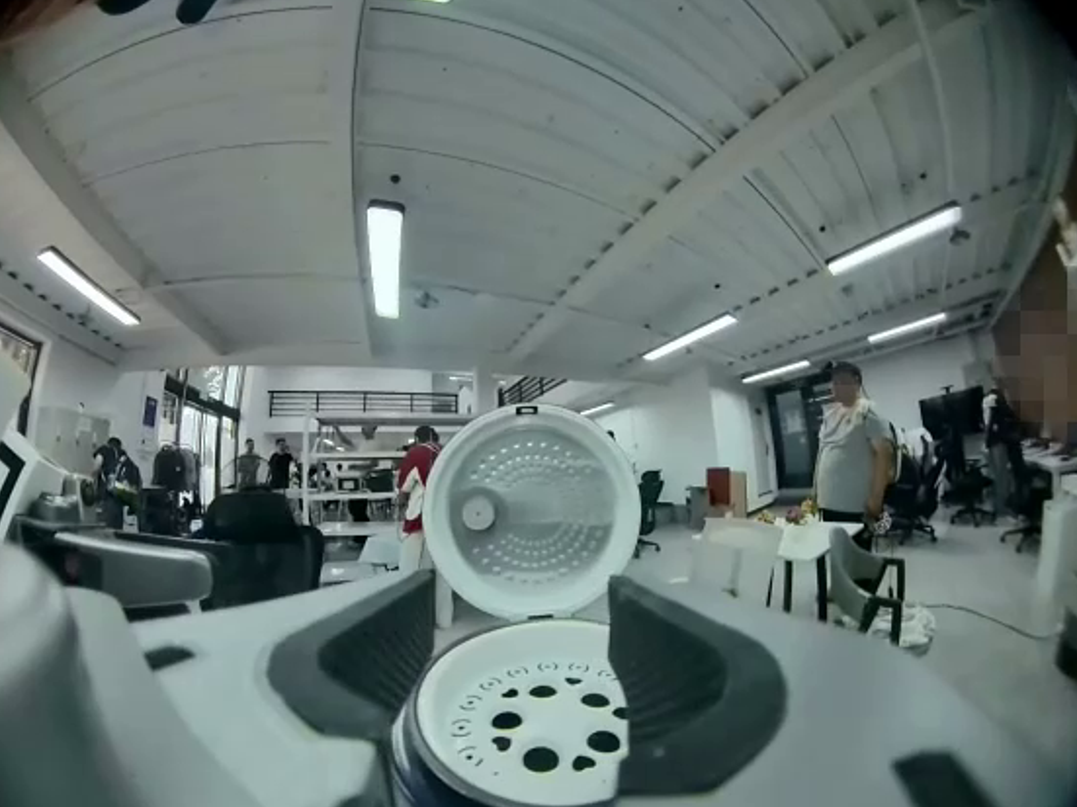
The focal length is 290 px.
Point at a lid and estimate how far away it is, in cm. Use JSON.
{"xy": [532, 499], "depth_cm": 35.7}
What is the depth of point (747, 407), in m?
4.733
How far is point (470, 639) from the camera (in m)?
0.264
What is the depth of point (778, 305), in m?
2.693
